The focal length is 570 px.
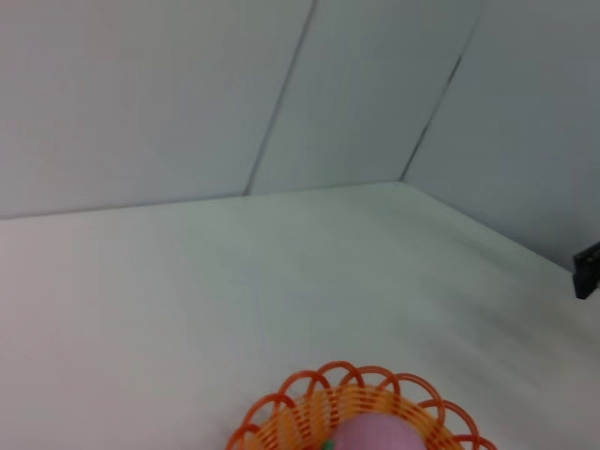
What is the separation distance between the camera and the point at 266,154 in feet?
2.08

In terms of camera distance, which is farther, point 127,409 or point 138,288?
point 138,288

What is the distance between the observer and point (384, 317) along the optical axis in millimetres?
504

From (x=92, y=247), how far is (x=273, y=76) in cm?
25.1

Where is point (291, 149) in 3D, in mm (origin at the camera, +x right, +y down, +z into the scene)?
(-3, -91, 662)

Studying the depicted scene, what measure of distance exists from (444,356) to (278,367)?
0.17 m

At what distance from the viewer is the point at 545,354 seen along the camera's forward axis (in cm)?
55.2

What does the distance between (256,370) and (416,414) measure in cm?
10.5

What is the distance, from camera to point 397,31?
0.69 m

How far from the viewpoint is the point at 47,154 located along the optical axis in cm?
43.2

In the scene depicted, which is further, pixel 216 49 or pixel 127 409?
pixel 216 49

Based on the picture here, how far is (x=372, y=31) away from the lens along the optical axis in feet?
2.15

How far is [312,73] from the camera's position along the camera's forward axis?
2.017 ft

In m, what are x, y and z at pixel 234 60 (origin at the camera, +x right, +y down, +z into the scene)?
(-0.053, -0.152, 0.520)

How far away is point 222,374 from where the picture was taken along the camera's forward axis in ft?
1.19

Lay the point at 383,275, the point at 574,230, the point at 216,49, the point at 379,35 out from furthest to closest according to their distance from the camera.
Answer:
1. the point at 574,230
2. the point at 379,35
3. the point at 383,275
4. the point at 216,49

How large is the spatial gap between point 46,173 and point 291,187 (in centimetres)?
32.4

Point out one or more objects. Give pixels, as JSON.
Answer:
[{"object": "basket", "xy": [356, 412]}]
